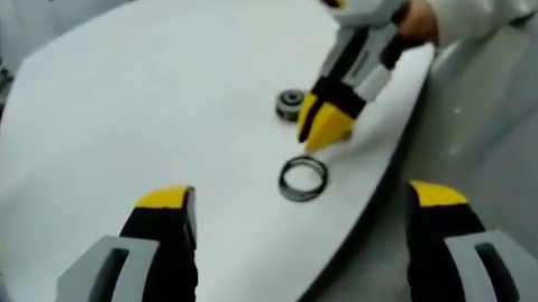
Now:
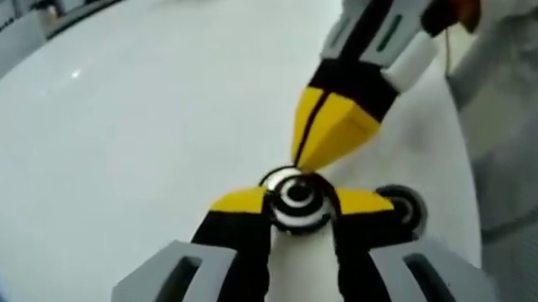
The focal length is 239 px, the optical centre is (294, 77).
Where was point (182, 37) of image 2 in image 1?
[252, 16]
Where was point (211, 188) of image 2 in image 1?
[251, 96]
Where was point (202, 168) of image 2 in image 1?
[249, 87]
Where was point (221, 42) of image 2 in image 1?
[279, 24]
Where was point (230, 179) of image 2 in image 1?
[263, 93]
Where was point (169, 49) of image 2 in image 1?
[241, 23]
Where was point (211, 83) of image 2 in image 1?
[266, 48]
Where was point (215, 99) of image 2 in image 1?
[266, 56]
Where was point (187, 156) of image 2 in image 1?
[242, 81]
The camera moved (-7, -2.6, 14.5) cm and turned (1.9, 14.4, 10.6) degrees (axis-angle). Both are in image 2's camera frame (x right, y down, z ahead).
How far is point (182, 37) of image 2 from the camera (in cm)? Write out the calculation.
In image 1: (252, 16)
Lens distortion: too large to triangulate
Depth by eye ~ 39.5 cm
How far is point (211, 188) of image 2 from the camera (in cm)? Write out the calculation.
In image 1: (251, 96)
Lens distortion: too large to triangulate
Depth by eye ~ 15.2 cm
